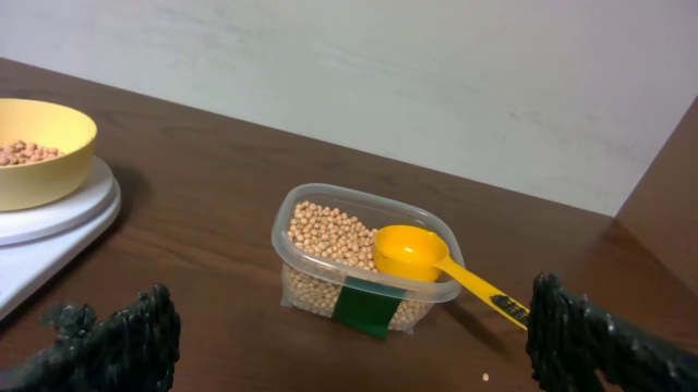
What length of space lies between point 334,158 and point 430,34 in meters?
0.238

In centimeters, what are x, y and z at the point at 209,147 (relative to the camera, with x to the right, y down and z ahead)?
(-19.2, -6.6, 50.1)

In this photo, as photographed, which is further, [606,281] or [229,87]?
[229,87]

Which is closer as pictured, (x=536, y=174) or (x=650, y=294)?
(x=650, y=294)

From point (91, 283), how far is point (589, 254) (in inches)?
24.45

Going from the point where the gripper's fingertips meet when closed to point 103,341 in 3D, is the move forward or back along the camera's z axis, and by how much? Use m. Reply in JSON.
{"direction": "back", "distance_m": 0.023}

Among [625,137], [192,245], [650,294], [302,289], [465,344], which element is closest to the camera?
[302,289]

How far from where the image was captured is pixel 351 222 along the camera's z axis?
1.090ft

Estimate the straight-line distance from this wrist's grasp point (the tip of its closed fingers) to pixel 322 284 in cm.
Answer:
17.6

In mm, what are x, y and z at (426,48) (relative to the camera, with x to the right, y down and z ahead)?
(125, -224, 540)

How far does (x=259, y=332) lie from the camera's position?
0.273 m

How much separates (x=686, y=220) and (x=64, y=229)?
2.646 ft

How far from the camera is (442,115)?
0.593 m

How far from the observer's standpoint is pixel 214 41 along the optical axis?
0.541 meters

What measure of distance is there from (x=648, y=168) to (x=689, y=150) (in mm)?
69

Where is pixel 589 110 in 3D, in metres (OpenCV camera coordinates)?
(0.406, -0.140, 0.584)

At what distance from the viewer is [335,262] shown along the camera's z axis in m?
0.253

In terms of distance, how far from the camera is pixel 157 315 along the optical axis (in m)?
0.088

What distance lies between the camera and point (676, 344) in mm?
396

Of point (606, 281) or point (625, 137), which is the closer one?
point (606, 281)

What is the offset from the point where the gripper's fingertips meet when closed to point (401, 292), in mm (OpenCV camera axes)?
(41, 36, 161)

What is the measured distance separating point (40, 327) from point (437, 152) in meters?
0.560

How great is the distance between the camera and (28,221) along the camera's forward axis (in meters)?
0.258

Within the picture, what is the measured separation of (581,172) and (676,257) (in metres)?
0.189

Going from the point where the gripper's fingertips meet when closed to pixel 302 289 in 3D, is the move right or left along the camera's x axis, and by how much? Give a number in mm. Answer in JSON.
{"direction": "left", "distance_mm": 34}

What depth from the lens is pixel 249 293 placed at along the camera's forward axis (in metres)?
0.302

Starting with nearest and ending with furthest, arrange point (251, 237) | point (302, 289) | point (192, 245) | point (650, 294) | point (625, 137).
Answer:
point (302, 289), point (192, 245), point (251, 237), point (650, 294), point (625, 137)
